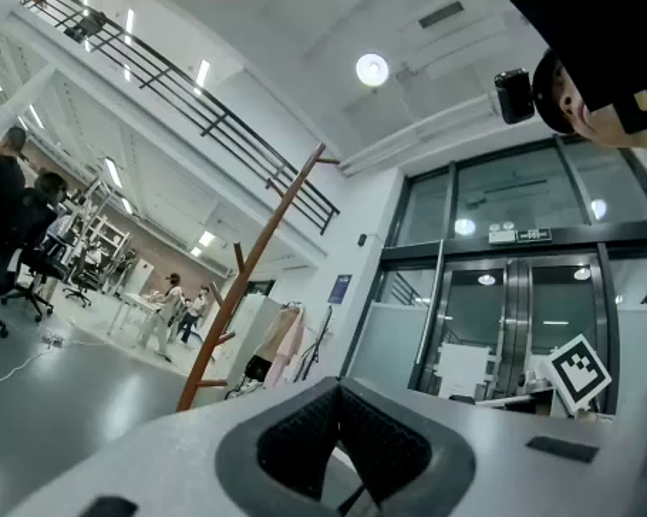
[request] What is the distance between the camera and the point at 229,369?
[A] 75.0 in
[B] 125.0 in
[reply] [B]
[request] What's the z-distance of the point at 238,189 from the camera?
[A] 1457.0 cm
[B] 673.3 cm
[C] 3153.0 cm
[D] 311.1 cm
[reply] [D]
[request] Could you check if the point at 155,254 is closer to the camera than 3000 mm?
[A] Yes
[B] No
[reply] [B]
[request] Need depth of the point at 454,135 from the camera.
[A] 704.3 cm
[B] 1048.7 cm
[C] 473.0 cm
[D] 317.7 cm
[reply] [D]
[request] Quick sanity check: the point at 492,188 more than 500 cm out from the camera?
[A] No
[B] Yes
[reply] [A]
